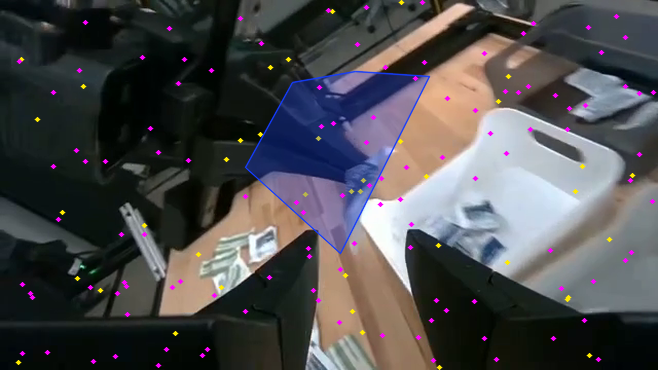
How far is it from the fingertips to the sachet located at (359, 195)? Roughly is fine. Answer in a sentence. Measured from the fingertips, the sachet located at (359, 195) is 53 millimetres away.
